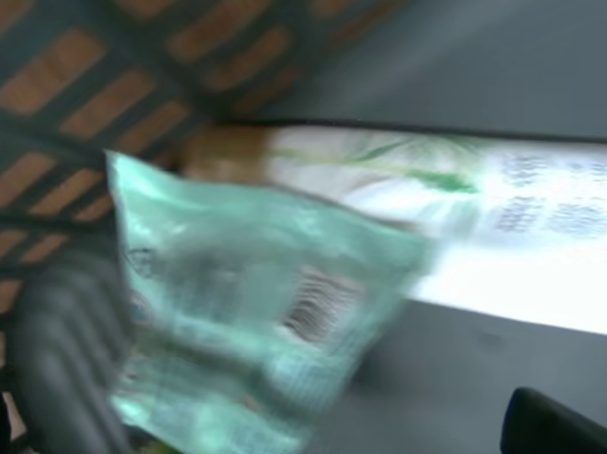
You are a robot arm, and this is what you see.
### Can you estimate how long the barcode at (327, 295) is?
2.2 cm.

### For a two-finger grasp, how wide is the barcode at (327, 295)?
1.6 cm.

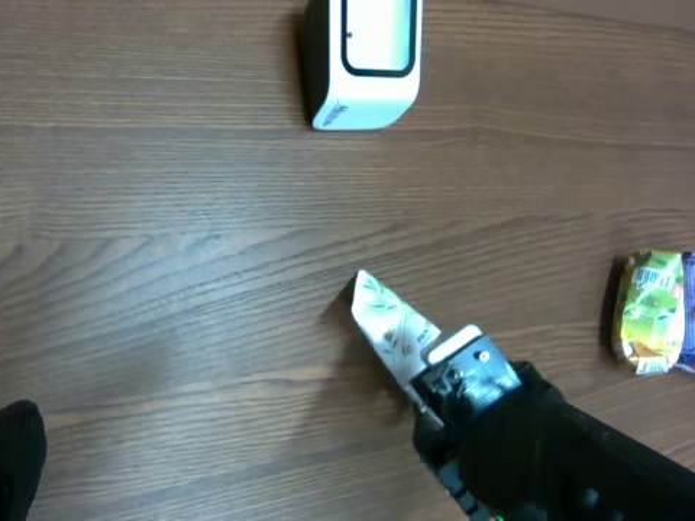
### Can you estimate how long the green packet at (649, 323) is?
13.7 cm.

